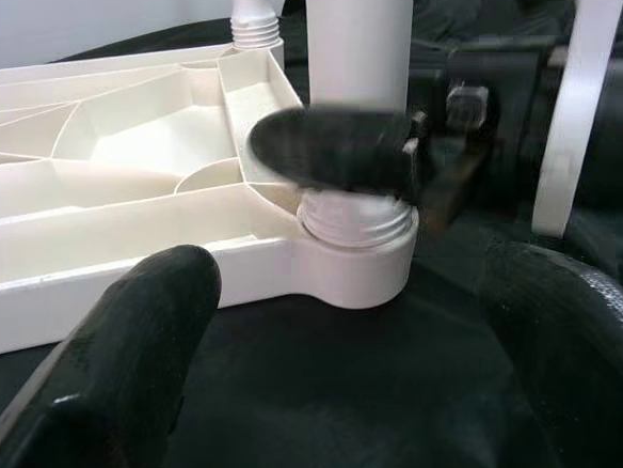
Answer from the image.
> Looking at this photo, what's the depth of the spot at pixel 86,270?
Roughly 151 mm
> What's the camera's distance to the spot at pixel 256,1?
Roughly 341 mm
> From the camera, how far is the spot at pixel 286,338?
Roughly 173 mm
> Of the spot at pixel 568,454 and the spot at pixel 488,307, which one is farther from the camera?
The spot at pixel 488,307
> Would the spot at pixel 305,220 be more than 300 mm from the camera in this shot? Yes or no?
No
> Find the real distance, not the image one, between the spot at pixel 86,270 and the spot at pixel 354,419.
Roughly 105 mm
